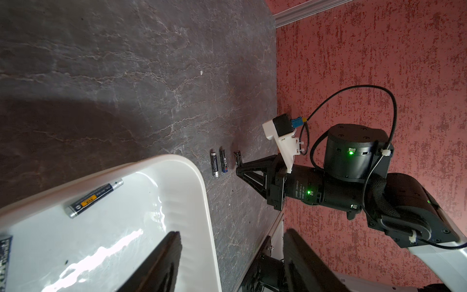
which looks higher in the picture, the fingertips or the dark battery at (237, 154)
the dark battery at (237, 154)
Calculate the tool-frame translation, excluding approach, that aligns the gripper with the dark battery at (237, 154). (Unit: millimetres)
right by 13, down by 98
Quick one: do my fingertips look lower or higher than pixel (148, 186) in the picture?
lower
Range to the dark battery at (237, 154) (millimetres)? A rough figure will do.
371
